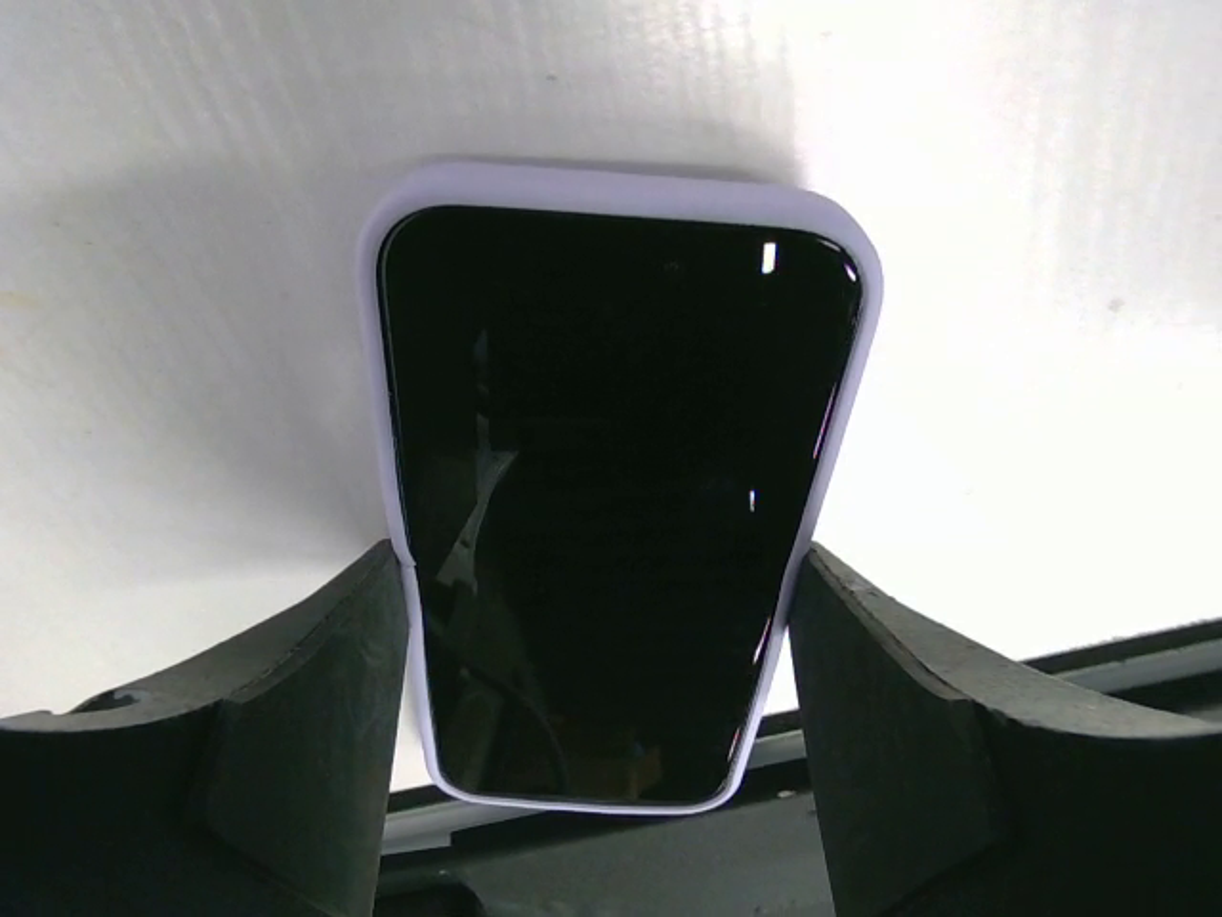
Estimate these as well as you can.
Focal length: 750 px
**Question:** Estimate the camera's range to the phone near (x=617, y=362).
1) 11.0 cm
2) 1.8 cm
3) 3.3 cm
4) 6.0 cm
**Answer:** 1

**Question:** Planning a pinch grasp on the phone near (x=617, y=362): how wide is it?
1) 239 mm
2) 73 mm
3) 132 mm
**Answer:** 2

